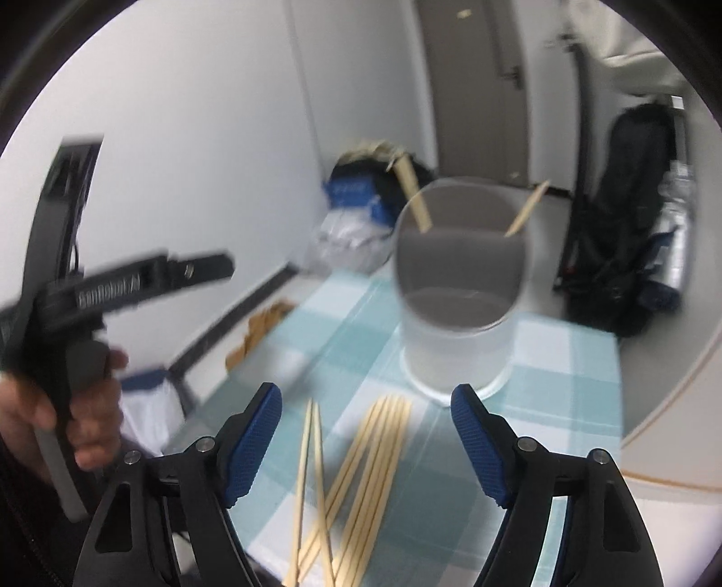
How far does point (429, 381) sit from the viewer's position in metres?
0.244

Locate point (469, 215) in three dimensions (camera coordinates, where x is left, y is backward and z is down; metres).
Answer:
(-0.088, -0.220, -0.085)

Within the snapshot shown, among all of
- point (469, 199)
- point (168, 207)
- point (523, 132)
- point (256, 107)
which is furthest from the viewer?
point (523, 132)

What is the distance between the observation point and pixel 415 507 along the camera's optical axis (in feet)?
0.586

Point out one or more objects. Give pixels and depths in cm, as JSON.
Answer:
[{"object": "checked cloth", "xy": [564, 375], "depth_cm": 24.1}]

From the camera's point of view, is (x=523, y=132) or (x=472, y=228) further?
(x=523, y=132)

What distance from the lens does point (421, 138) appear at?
2058 mm

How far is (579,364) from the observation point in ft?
0.804

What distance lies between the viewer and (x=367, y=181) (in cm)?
116.5

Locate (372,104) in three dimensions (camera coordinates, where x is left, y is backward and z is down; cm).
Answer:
(-2.9, -139.9, -132.3)

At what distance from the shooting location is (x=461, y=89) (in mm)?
1646

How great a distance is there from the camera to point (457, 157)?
212.1cm

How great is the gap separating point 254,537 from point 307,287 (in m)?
1.089

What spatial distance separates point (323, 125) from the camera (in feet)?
3.795

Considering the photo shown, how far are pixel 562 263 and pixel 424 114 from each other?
1.891 m

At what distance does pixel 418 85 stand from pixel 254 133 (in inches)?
68.22

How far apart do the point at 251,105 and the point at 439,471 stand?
1247 mm

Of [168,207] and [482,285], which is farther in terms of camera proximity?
[168,207]
